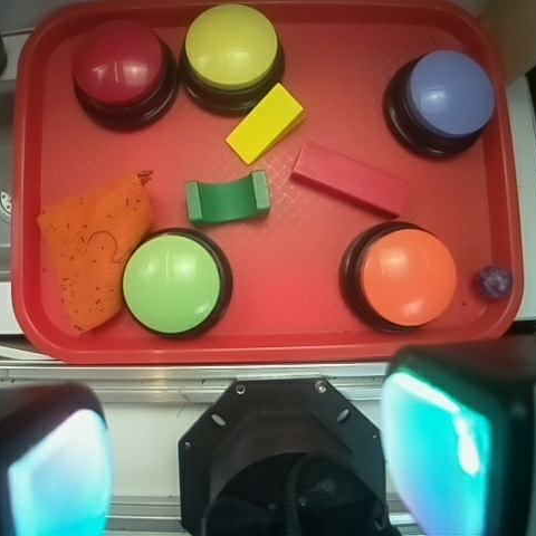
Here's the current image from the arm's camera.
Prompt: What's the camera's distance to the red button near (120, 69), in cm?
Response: 26.9 centimeters

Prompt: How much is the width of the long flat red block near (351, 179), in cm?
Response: 3.1 centimeters

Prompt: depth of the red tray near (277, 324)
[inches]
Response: 11.7 inches

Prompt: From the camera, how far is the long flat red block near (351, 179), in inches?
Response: 11.2 inches

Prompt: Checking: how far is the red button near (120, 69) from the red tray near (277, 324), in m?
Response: 0.230 meters

